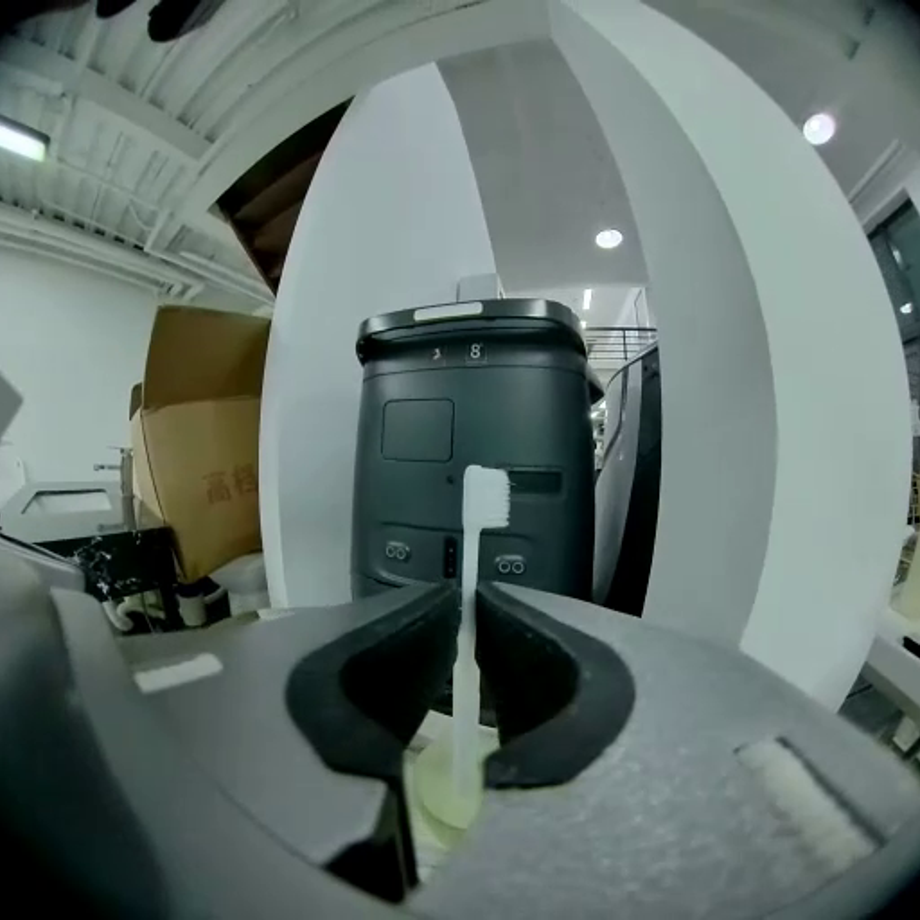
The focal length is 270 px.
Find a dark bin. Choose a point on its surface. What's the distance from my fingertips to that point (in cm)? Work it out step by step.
Where the fingertips would meet: pixel (452, 582), depth ≈ 10.7 cm
Dark bin: pixel (489, 385), depth ≈ 48.9 cm
Forward = object depth − fingertip depth = 48.9 − 10.7 = 38.2 cm
Right of the fingertips ≈ 4.5 cm
Down from the fingertips ≈ -18.1 cm
Distance = √(forward² + right² + down²) = √(38.2² + 4.5² + (-18.1)²) = 42.5 cm
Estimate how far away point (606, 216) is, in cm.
317.6
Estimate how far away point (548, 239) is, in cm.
378.9
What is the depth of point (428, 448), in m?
0.509
